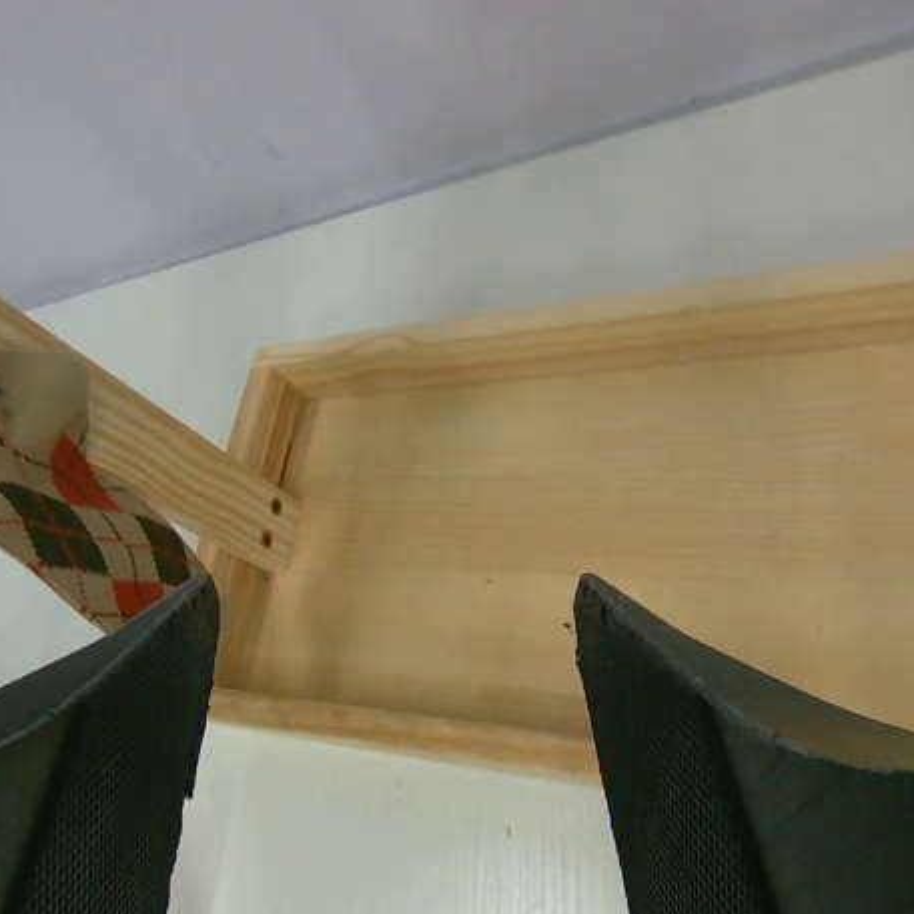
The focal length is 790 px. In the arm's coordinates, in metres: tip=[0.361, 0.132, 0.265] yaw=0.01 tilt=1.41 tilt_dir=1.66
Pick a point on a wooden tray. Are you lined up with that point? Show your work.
Wooden tray: at (796, 460)
Where the gripper would land, going straight down: (668, 782)
Offset right in the picture ~ 0.085 m
Offset up in the picture ~ 0.137 m
Picture right, in the arm's axes = (cos(yaw), sin(yaw)) = (cos(0.01), sin(0.01)) = (1.000, 0.010)
Picture up, in the arm's axes = (-sin(yaw), cos(yaw)) = (-0.010, 1.000)
Move = offset right * picture right + offset up * picture up = 0.085 * (1.000, 0.010) + 0.137 * (-0.010, 1.000) = (0.084, 0.138) m
Goal = tip + move = (0.361, 0.132) + (0.084, 0.138) = (0.445, 0.270) m
Distance to move = sqrt(0.084**2 + 0.138**2) = 0.162 m
Lined up (within 0.02 m)? 0.162 >= 0.02, so no
